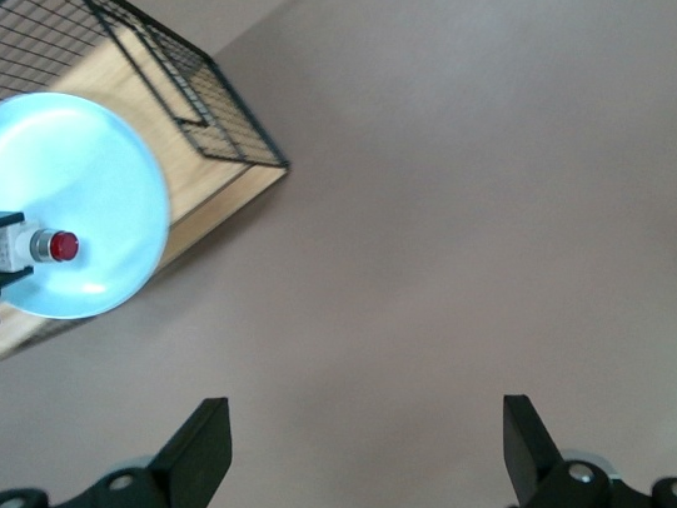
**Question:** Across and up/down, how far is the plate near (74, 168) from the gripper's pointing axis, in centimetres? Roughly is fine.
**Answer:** Shift 26 centimetres left and 8 centimetres up.

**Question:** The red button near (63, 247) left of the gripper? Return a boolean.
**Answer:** true

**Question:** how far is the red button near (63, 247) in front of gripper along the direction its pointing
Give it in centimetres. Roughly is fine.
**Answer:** 24 centimetres from the fingertips.

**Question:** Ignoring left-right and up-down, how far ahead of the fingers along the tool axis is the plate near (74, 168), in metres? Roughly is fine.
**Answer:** Around 0.25 metres to go.

